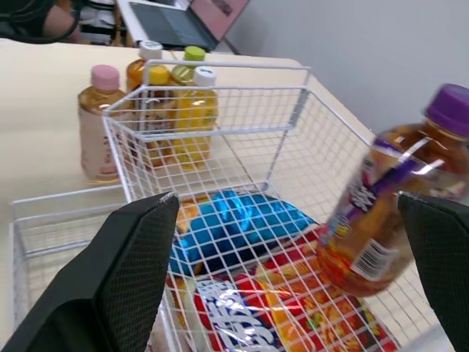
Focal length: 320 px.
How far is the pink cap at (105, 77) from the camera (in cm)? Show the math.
Real span ≈ 3.1 cm
Edge pixels: (91, 77), (119, 77)
Apparent span = 119 - 91 = 28 px
Distance = focal length * real span / apparent span = 320 * 3.1 / 28 = 35.4 cm
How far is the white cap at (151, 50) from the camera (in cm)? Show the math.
Real span ≈ 3.2 cm
Edge pixels: (139, 50), (162, 50)
Apparent span = 162 - 139 = 23 px
Distance = focal length * real span / apparent span = 320 * 3.2 / 23 = 44.5 cm
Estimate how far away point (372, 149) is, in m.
0.208
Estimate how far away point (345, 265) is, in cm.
25.4
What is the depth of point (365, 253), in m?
0.235
